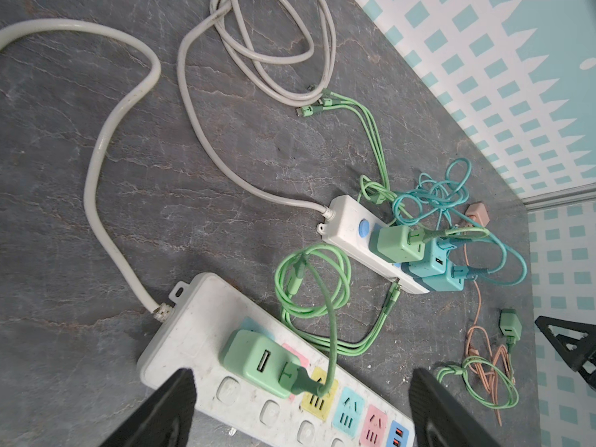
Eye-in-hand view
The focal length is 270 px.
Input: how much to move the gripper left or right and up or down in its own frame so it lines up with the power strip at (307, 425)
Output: Right by 0.3 in / down by 6.1 in
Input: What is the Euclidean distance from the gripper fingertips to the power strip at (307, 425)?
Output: Roughly 6.8 in
